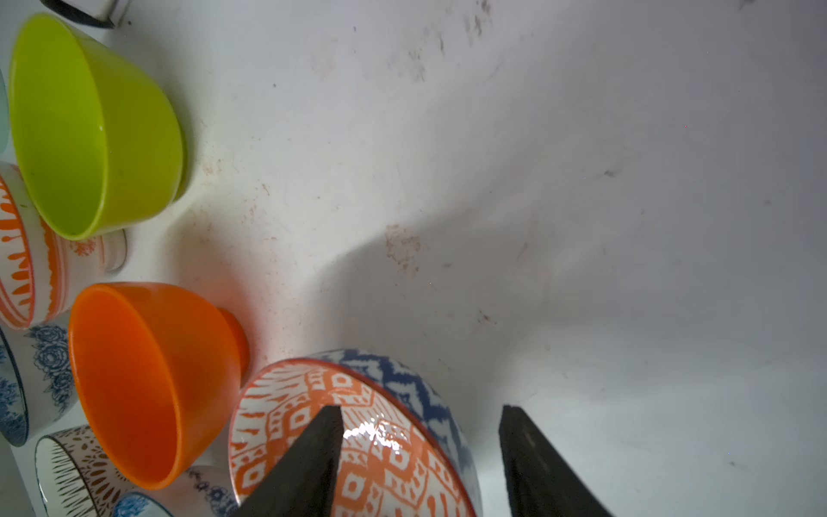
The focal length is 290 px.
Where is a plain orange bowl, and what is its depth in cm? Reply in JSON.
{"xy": [159, 354], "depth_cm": 13.3}
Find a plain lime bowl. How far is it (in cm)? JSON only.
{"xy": [113, 194], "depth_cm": 15.1}
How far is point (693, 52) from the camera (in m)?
0.095
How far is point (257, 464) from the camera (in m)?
0.135
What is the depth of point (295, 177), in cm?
16.3
